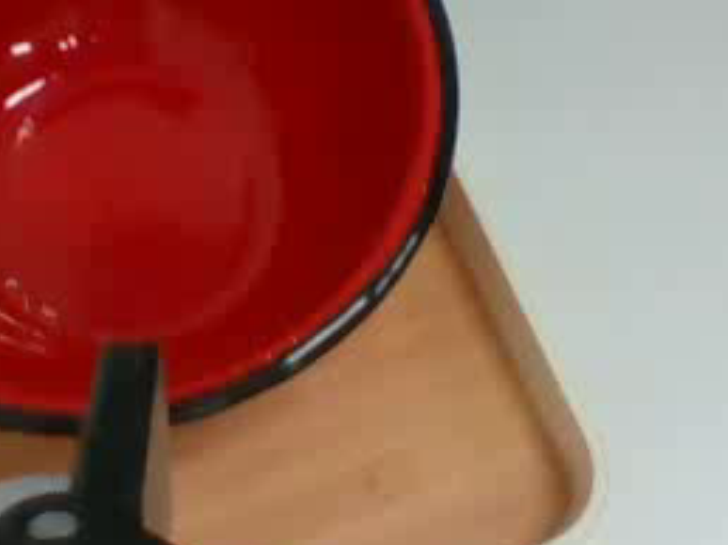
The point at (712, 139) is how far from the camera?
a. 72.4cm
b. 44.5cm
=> b
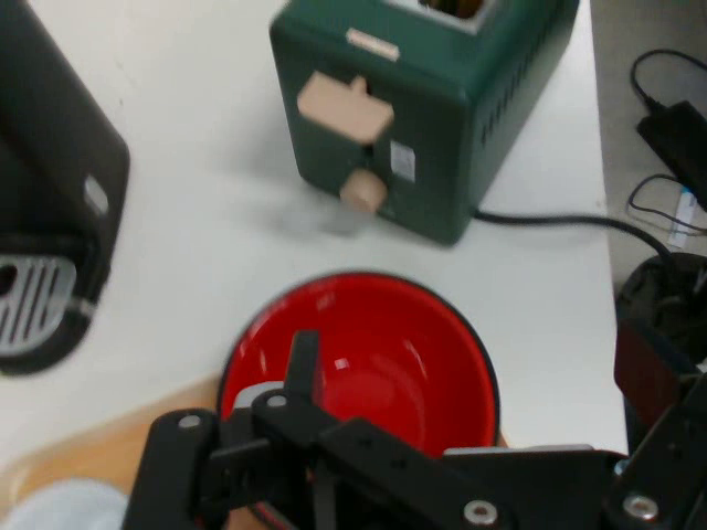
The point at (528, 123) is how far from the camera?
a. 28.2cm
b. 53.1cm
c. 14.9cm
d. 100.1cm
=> b
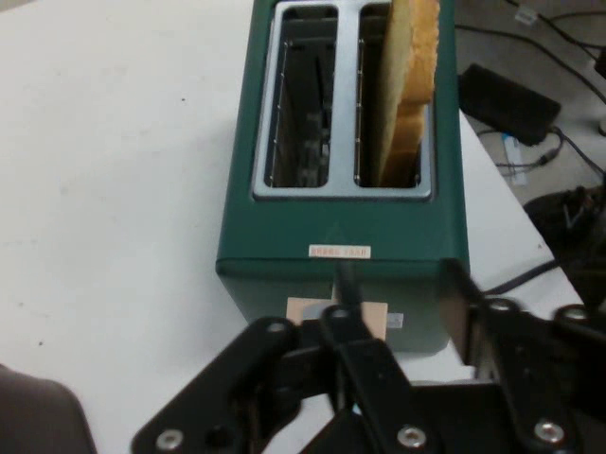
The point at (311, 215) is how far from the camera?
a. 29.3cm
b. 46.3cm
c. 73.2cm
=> a
